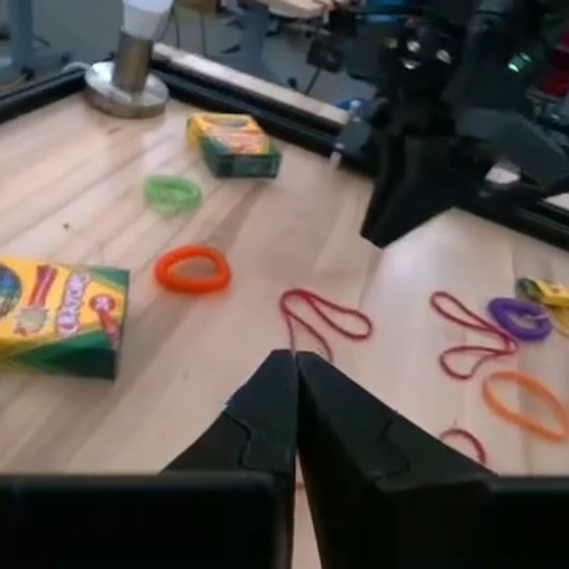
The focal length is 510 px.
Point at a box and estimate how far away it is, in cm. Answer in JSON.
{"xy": [229, 136], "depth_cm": 54.4}
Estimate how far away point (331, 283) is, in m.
0.431
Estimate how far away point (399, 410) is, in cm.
34.1
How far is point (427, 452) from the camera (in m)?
0.063
